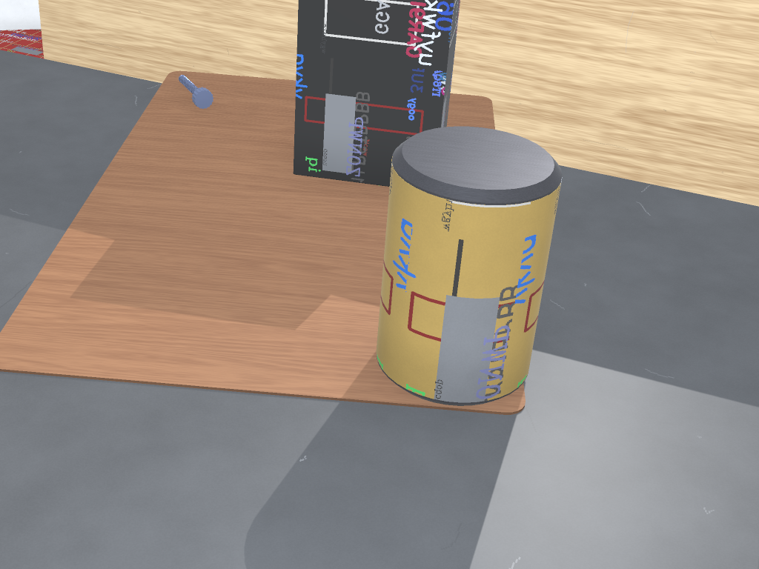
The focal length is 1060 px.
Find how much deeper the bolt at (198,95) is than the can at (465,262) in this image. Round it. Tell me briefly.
Roughly 32 cm farther from the camera.
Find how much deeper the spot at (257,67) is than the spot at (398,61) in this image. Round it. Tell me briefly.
Roughly 51 cm farther from the camera.
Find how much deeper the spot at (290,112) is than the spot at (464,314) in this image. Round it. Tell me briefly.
Roughly 32 cm farther from the camera.
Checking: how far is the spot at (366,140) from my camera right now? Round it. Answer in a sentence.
It's 67 cm away.
